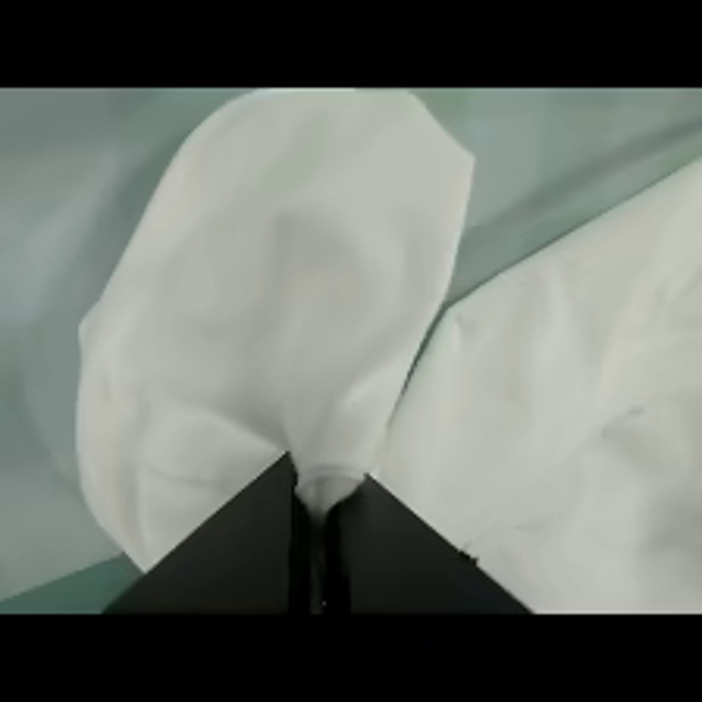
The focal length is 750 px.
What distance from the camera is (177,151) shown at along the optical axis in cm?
19.3

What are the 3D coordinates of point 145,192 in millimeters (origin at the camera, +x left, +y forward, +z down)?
(46, 191, -43)

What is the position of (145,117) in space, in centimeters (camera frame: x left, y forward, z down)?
(4.4, 18.3, -6.0)

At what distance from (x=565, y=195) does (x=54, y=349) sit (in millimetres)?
199

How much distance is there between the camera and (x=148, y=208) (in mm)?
194

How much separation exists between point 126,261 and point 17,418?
49 millimetres

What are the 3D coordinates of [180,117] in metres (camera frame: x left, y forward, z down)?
(0.037, 0.189, -0.062)

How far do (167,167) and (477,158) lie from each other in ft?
0.370

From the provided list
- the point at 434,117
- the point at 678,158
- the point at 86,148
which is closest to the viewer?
the point at 86,148

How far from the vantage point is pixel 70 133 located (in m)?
0.174

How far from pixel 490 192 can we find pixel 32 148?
0.515 feet

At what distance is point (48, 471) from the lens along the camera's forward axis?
0.662ft

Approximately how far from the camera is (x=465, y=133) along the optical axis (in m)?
0.248

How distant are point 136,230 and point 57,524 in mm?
85

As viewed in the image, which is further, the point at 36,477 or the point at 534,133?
the point at 534,133

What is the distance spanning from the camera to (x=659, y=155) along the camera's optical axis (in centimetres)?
31.8

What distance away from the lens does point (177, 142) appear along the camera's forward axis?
191 millimetres

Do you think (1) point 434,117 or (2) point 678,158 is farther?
(2) point 678,158

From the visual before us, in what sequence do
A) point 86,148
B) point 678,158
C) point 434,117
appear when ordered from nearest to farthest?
1. point 86,148
2. point 434,117
3. point 678,158

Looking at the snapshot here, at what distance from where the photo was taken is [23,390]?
0.190 meters

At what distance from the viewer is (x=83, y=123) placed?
0.573ft

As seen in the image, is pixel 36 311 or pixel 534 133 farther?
pixel 534 133
